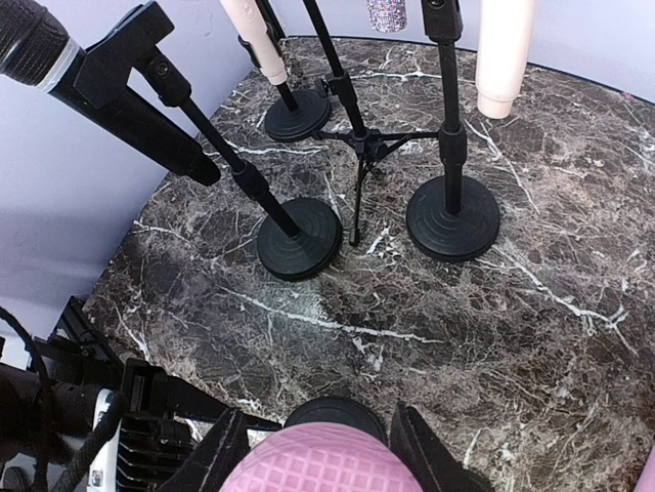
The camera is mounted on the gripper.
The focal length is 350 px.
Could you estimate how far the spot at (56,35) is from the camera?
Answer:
About 13.0 cm.
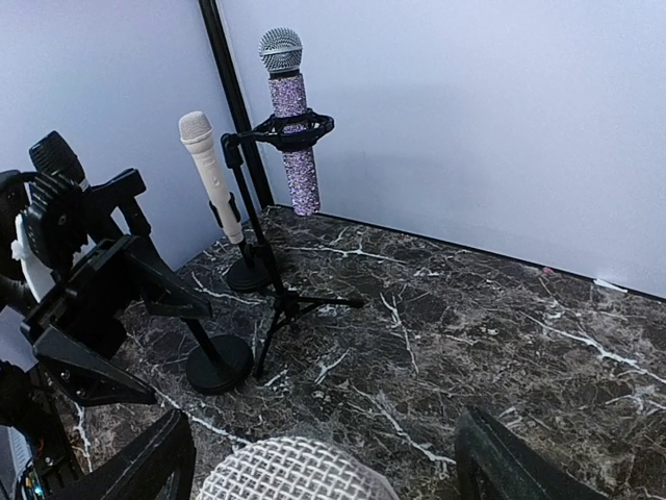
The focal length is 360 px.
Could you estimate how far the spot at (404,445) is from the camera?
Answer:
About 35.7 cm.
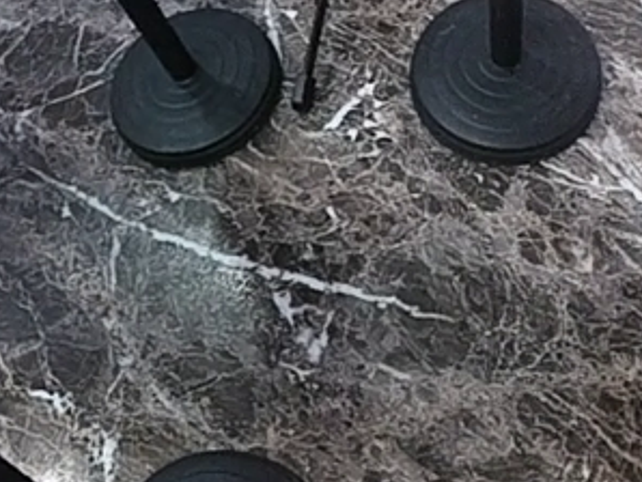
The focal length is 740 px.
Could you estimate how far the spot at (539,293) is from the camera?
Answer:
About 36.0 cm.
